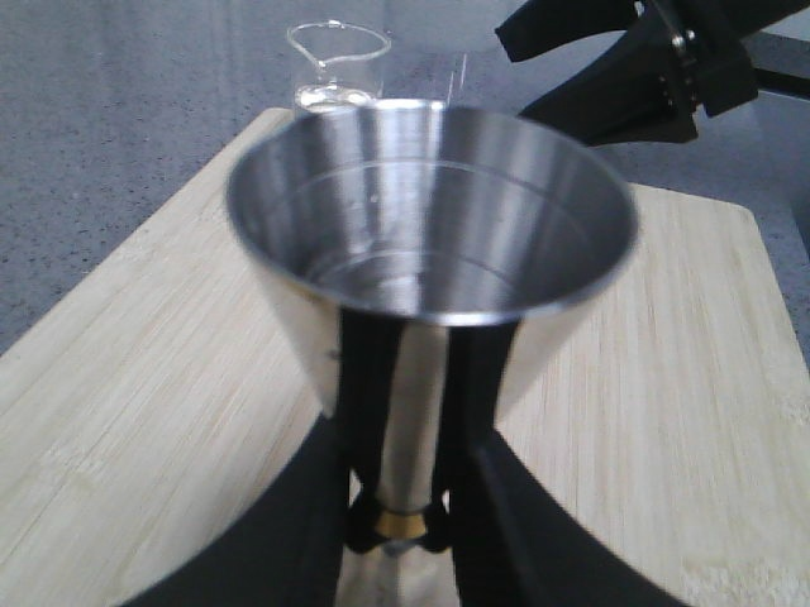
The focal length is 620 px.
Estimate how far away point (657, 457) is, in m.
0.20
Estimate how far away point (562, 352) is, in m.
0.24
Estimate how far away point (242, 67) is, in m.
0.45
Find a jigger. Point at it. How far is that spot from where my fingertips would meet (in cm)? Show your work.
Where the fingertips would meet: pixel (403, 455), depth: about 11.6 cm
Jigger: pixel (432, 243), depth: about 10.2 cm
Forward = object depth - fingertip depth = 10.2 - 11.6 = -1.4 cm
Right of the fingertips: about 0.5 cm
Down from the fingertips: about -3.9 cm
Total distance = sqrt(forward^2 + right^2 + down^2) = sqrt((-1.4)^2 + 0.5^2 + (-3.9)^2) = 4.2 cm
